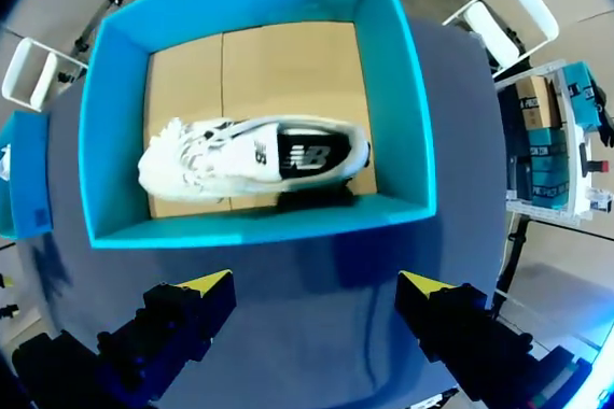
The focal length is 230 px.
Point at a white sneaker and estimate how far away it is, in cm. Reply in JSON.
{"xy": [211, 159], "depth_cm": 20.8}
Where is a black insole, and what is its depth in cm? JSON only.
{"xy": [305, 154], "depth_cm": 26.3}
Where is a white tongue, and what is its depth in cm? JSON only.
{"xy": [248, 156], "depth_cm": 20.0}
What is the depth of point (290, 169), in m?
0.26
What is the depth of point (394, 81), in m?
0.22
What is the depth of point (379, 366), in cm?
36.4
